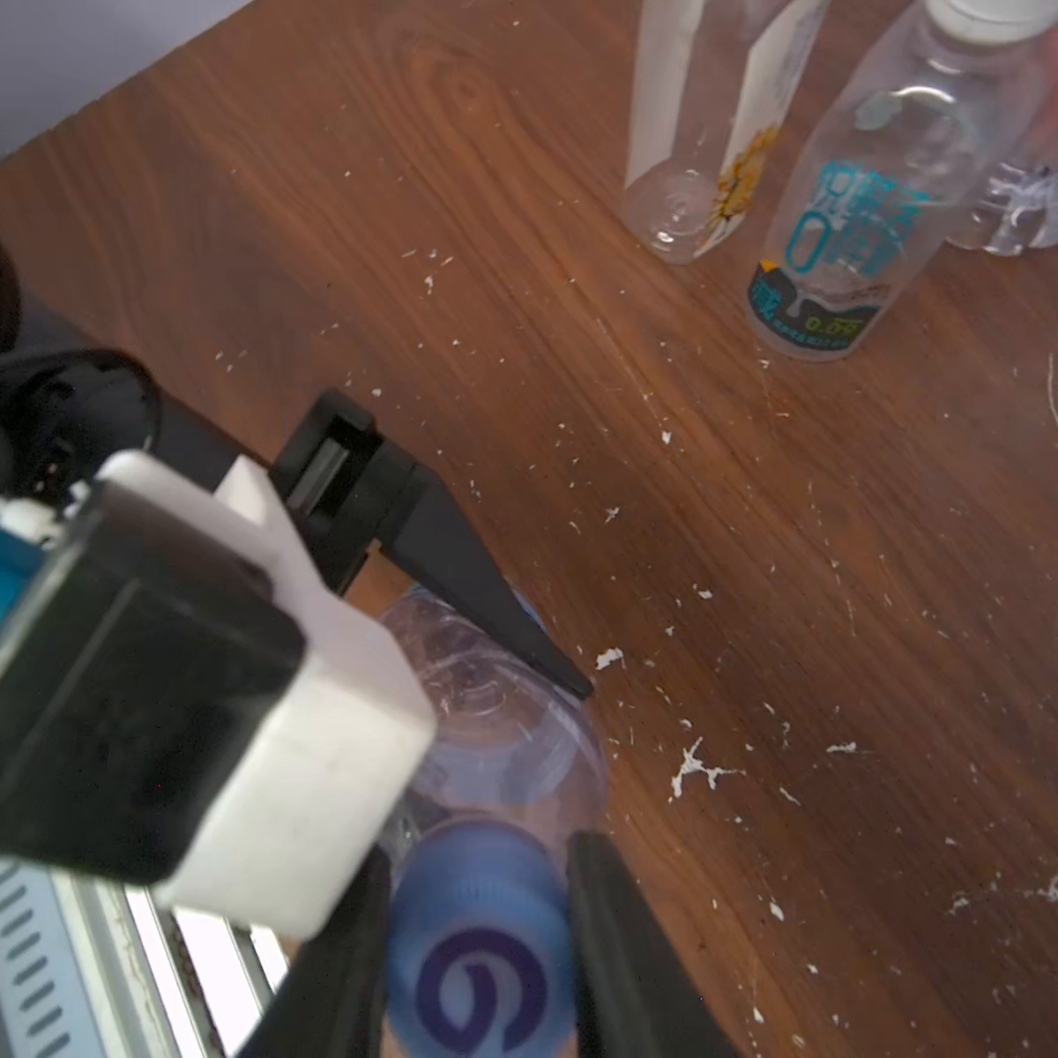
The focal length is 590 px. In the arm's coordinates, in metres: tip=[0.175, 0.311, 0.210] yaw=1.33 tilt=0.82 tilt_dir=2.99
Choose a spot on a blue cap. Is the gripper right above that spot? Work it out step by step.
Blue cap: at (480, 957)
Spot straight below the gripper: (457, 871)
Error right in the picture ≈ 0.005 m
Error up in the picture ≈ -0.006 m
Picture right, in the arm's axes = (cos(yaw), sin(yaw)) = (cos(1.33), sin(1.33)) = (0.238, 0.971)
Picture up, in the arm's axes = (-sin(yaw), cos(yaw)) = (-0.971, 0.238)
Move = error right × picture right + error up × picture up = 0.005 × (0.238, 0.971) + (-0.006) × (-0.971, 0.238) = (0.007, 0.003) m
Goal = tip + move = (0.175, 0.311) + (0.007, 0.003) = (0.182, 0.314) m
Length of the move = √(0.007² + 0.003²) = 0.008 m
Lined up (within 0.02 m)? 0.008 < 0.02, so yes
